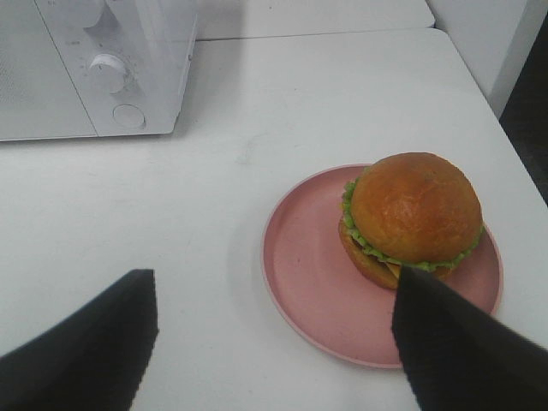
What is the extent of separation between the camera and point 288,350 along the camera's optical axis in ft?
1.18

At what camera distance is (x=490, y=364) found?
7.5 cm

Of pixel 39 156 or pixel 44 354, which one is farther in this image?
pixel 39 156

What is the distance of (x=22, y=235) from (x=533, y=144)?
1569 mm

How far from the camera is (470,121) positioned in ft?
1.77

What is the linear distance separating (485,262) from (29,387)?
0.39 meters

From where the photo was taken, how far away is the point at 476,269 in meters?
0.38

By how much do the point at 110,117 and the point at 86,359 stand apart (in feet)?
1.52

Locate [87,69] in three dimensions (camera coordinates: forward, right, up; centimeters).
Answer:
(45.4, -19.6, 12.5)

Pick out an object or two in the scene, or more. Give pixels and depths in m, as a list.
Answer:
- round pink plate [312,266]: 0.407 m
- burger [413,218]: 0.320 m

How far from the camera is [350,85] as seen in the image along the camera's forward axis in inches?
23.54

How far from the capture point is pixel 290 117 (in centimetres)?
55.7

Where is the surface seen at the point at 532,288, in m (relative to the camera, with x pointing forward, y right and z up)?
(0.386, 0.231, -0.090)

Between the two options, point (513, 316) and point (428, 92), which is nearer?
point (513, 316)

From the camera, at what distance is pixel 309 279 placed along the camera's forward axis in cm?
39.8

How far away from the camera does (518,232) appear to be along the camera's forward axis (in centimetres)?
42.7

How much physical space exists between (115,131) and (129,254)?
168mm

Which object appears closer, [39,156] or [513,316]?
[513,316]
